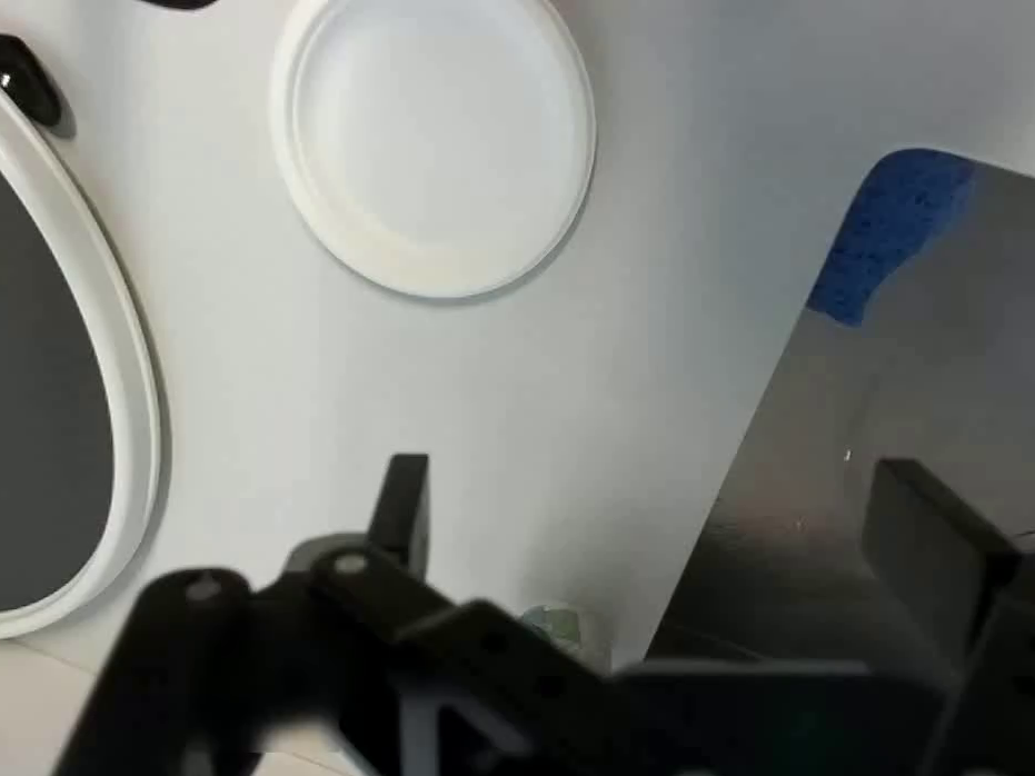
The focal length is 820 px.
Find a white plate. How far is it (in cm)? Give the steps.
Position in the image: (430, 90)
Edges: (275, 148), (594, 148)
Size in the image = 594 - 275 = 319 px
True size ≈ 15.0 cm
Distance = focal length × true size / size in the image = 820 × 15.0 / 319 = 38.6 cm
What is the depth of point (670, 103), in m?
0.343
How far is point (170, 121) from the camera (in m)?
0.406
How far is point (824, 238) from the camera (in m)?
0.351
